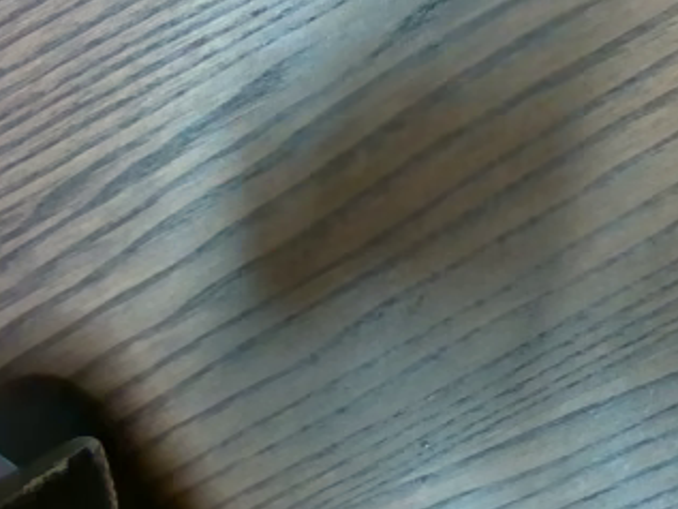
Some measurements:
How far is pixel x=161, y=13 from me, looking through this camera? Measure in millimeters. 176 millimeters.
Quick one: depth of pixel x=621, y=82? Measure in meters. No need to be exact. 0.17 meters.
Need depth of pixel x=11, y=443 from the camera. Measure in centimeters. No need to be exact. 17 centimeters.
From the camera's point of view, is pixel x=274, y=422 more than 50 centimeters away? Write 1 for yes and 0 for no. 0
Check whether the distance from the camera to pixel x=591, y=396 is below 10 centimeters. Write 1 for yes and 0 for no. 0
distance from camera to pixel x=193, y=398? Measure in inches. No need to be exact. 8 inches.
